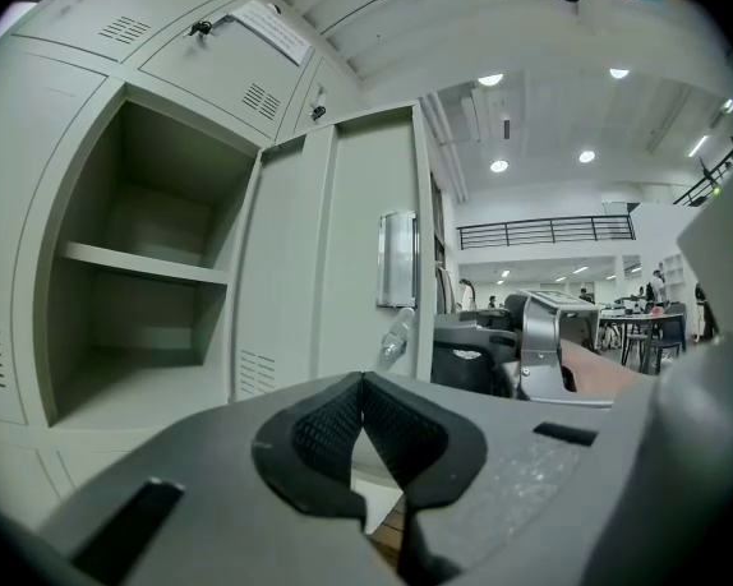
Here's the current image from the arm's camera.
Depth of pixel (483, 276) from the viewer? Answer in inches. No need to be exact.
229 inches
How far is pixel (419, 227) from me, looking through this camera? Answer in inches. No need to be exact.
6 inches
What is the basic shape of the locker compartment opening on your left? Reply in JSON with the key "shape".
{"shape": "rectangular"}
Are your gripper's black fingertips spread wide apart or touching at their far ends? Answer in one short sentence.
The black fingertips are touching at their far ends.
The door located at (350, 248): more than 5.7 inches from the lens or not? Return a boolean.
true
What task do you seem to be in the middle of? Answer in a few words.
Opening or closing a locker
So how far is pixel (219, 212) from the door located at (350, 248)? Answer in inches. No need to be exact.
18 inches
